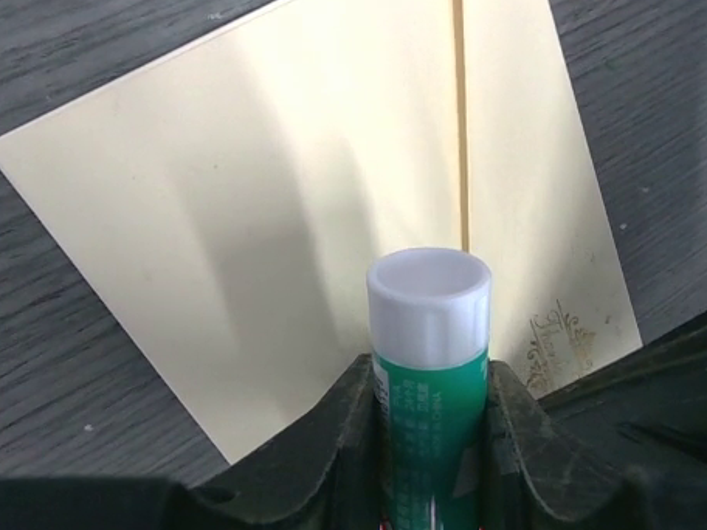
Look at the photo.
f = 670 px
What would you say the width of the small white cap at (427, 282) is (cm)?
1.8 centimeters

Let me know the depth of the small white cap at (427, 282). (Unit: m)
0.102 meters

